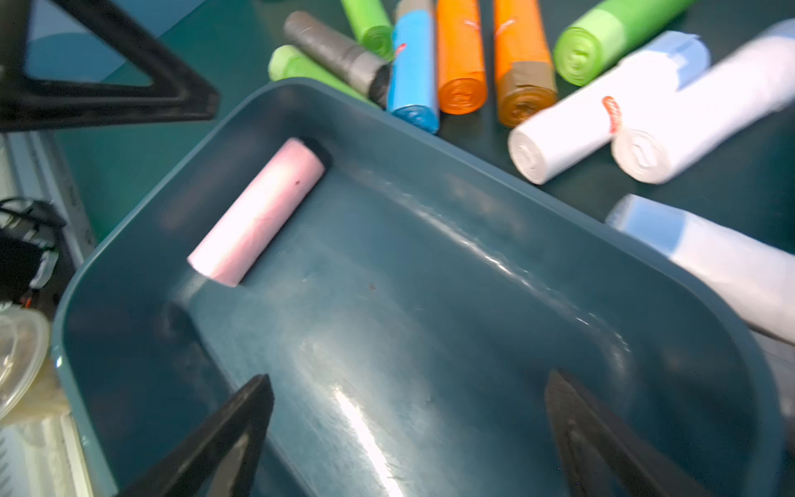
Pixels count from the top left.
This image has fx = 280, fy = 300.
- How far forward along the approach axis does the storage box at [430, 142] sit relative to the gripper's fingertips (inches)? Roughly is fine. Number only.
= 5
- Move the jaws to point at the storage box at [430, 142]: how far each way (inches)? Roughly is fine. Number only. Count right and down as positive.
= [+1, -2]
